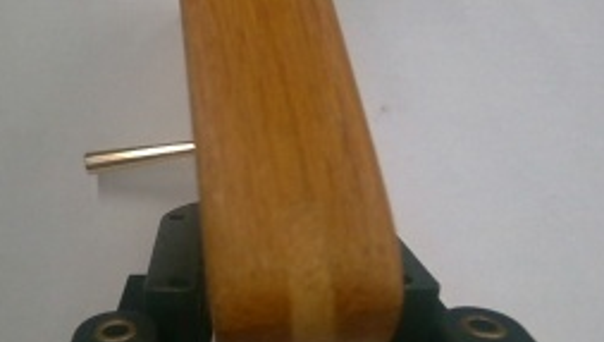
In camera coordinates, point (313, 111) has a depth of 66 mm.
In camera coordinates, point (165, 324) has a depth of 70 mm.
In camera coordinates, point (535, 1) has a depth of 312 mm.
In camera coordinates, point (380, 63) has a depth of 252 mm.
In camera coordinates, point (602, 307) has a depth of 219 mm.
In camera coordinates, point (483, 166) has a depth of 238 mm.
